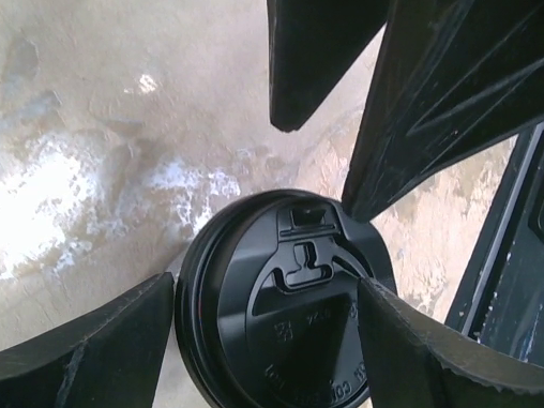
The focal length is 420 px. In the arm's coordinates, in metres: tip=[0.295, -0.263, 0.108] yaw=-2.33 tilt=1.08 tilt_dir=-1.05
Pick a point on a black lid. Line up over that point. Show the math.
Black lid: at (266, 316)
Going straight down, the gripper lands at: (263, 284)
Error right in the image ~ -0.005 m
Error up in the image ~ -0.010 m
Image right, in the arm's axes = (cos(yaw), sin(yaw)) = (cos(-2.33), sin(-2.33)) = (-0.688, -0.725)
Image up, in the arm's axes = (-sin(yaw), cos(yaw)) = (0.725, -0.688)
Move = error right * image right + error up * image up = -0.005 * (-0.688, -0.725) + (-0.010) * (0.725, -0.688) = (-0.004, 0.011) m
Goal = tip + move = (0.295, -0.263) + (-0.004, 0.011) = (0.291, -0.252) m
Length of the move = sqrt((-0.004)**2 + 0.011**2) = 0.012 m
Lined up before the move (within 0.02 m)? 0.012 < 0.02, so yes
